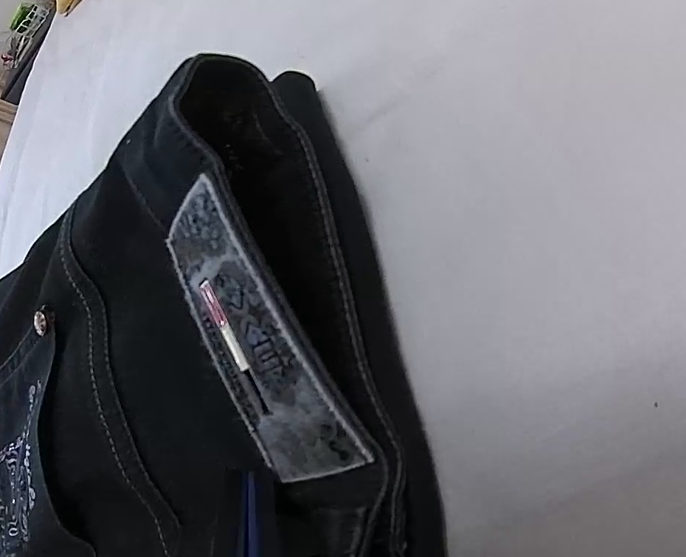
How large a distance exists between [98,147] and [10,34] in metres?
1.829

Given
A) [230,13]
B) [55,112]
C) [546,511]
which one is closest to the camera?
[546,511]

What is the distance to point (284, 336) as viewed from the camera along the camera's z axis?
0.366 feet

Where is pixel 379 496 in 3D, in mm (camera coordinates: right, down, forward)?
(11, 53, 101)

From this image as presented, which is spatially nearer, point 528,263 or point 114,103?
point 528,263

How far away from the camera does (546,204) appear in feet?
0.369

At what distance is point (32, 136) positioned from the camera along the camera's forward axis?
0.464m

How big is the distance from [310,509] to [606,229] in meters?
0.108

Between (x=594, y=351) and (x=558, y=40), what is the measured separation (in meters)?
0.101

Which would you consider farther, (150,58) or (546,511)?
(150,58)

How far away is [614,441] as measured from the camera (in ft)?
0.286

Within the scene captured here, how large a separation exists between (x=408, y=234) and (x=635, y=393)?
7.7 cm

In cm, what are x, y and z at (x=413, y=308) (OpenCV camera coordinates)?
(2.0, 0.8, 12.4)

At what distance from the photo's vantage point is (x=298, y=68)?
18.4 cm

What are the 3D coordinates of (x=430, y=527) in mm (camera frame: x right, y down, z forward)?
(25, 61, 101)

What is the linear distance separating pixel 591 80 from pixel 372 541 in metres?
0.147

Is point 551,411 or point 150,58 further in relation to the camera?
point 150,58

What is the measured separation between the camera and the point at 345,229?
0.450 feet

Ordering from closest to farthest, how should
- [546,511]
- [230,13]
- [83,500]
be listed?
[546,511] → [83,500] → [230,13]

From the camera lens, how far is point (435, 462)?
108mm

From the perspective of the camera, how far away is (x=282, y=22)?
0.682 ft

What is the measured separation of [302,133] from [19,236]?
0.368 m

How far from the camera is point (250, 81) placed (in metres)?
0.142
